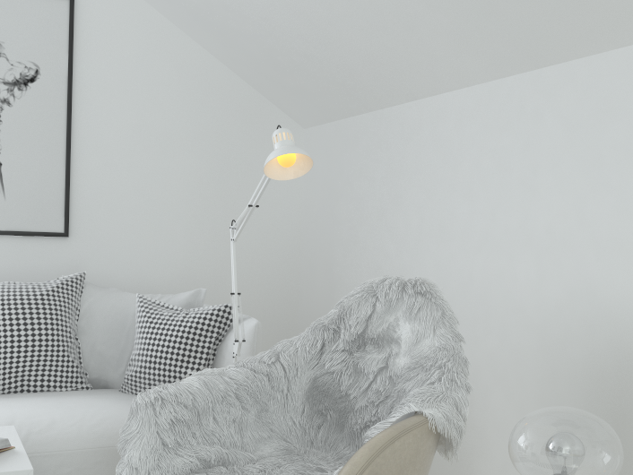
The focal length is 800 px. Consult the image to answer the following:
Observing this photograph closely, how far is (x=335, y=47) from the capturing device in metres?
3.10

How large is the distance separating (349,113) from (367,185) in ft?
1.19

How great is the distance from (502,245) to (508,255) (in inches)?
1.9

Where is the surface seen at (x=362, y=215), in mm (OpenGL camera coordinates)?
(203, 96, -3495)

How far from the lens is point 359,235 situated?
3.51 meters

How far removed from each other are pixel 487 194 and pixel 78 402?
62.7 inches

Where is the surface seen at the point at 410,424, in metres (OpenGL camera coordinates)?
(0.20, -0.40, -1.70)

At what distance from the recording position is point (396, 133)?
3.26m

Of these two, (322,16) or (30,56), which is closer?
(322,16)

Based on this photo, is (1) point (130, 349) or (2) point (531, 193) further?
(1) point (130, 349)

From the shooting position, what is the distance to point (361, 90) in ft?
10.9

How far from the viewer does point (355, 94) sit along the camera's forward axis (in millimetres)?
3387

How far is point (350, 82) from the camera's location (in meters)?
3.31

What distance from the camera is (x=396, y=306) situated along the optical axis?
2.22m

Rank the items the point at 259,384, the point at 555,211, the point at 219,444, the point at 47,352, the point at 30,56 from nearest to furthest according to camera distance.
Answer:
the point at 219,444 < the point at 259,384 < the point at 555,211 < the point at 47,352 < the point at 30,56

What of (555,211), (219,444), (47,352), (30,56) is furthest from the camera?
(30,56)

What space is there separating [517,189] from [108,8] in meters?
2.10

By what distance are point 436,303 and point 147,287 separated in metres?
1.90

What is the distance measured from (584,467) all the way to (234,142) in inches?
115

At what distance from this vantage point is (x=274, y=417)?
2.17m

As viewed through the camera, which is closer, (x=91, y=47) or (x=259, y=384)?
(x=259, y=384)

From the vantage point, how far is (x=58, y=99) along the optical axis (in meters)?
3.53

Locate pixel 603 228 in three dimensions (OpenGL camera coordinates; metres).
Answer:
(0.81, 0.03, -2.25)
